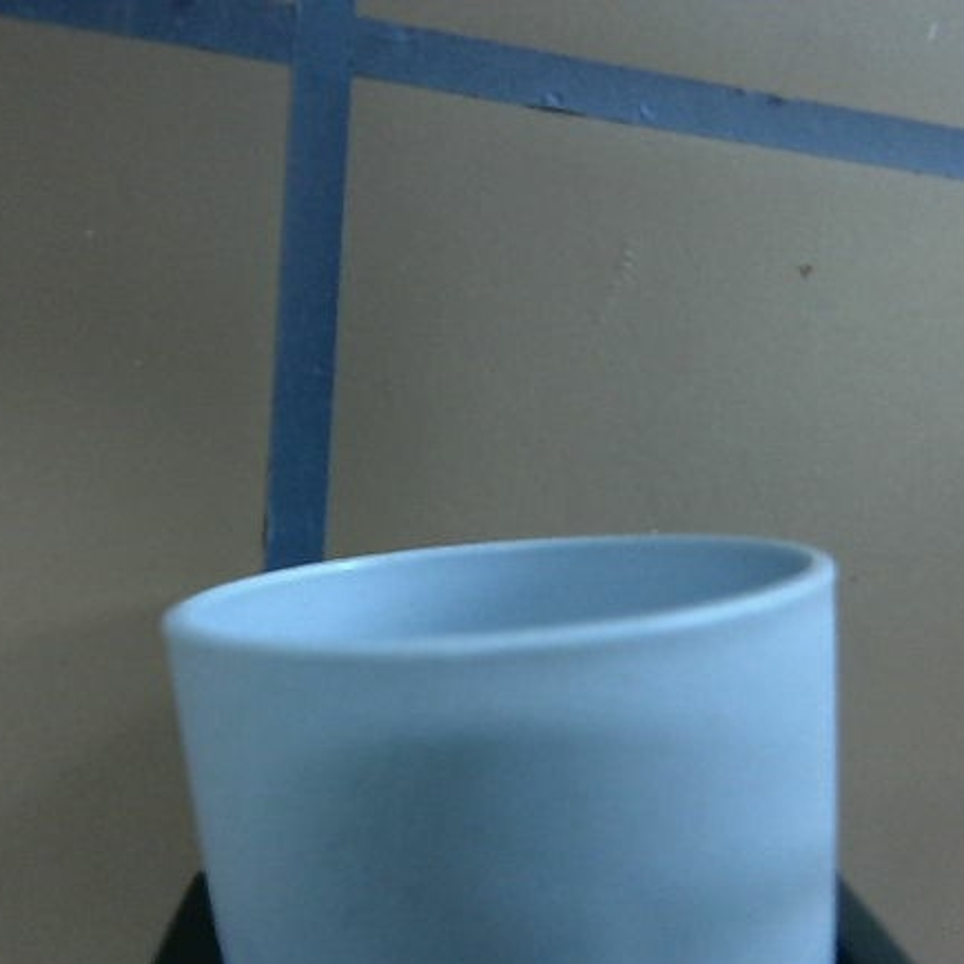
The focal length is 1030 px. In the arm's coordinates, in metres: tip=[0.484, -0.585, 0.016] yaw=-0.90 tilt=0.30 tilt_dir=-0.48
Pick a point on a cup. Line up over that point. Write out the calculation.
Cup: at (513, 785)
Where the gripper would land: (508, 905)
Error right in the picture ≈ -0.016 m
Error up in the picture ≈ 0.031 m
Picture right, in the arm's axes = (cos(yaw), sin(yaw)) = (cos(-0.90), sin(-0.90)) = (0.622, -0.783)
Picture up, in the arm's axes = (-sin(yaw), cos(yaw)) = (0.783, 0.622)
Move = error right × picture right + error up × picture up = -0.016 × (0.622, -0.783) + 0.031 × (0.783, 0.622) = (0.014, 0.032) m
Target = tip + move = (0.484, -0.585) + (0.014, 0.032) = (0.498, -0.553) m
Length of the move = √(0.014² + 0.032²) = 0.035 m
Already lined up (within 0.02 m)? 0.035 ≥ 0.02, so no
